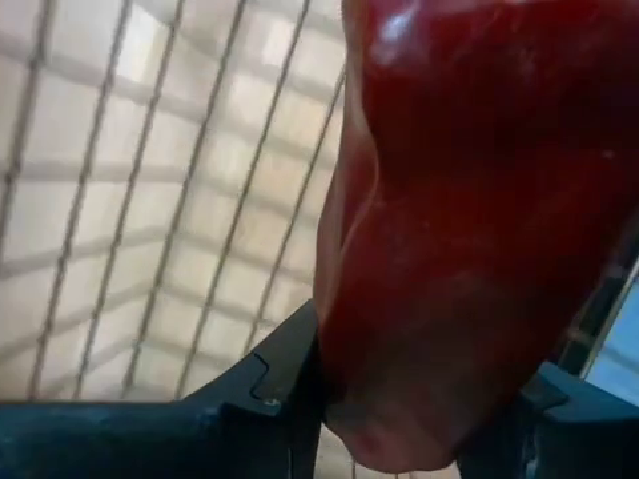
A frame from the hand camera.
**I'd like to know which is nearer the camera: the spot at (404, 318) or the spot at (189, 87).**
spot at (404, 318)

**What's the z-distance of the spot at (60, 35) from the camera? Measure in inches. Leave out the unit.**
7.3

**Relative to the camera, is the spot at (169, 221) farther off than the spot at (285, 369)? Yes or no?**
Yes

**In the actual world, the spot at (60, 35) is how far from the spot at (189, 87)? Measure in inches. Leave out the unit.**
2.2

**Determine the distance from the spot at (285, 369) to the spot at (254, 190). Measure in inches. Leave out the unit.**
5.7

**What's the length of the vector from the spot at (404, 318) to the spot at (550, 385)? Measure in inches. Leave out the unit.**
0.9

